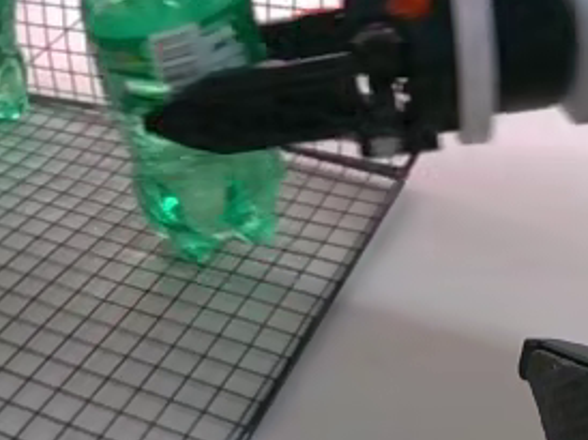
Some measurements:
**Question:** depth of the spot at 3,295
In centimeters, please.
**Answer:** 32.4 centimeters or so.

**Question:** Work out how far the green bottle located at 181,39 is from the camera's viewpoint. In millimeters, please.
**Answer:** 292 millimeters.

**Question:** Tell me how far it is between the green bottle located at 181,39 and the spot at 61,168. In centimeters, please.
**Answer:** The distance is about 15.0 centimeters.

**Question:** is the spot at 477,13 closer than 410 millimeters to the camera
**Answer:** yes

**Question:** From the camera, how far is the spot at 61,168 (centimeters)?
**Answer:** Roughly 41.5 centimeters.

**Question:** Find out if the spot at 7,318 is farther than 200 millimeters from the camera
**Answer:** yes

